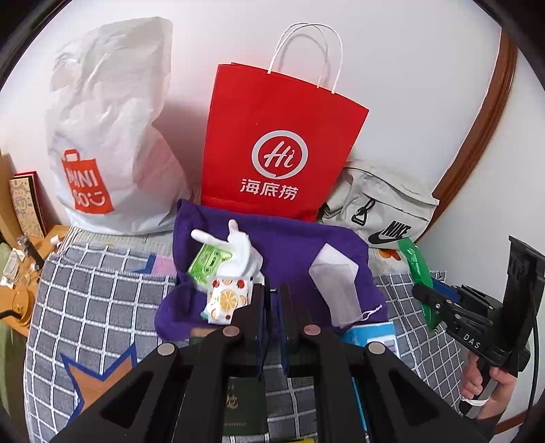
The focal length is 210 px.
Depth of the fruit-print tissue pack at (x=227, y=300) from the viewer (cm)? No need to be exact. 26 centimetres.
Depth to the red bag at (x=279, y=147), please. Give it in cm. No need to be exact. 29 centimetres.
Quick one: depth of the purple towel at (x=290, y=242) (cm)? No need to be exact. 40 centimetres.
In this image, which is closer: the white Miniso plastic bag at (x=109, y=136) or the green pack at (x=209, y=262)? The white Miniso plastic bag.
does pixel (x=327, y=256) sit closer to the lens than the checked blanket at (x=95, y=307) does No.
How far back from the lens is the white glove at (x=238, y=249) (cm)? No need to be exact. 29 centimetres.
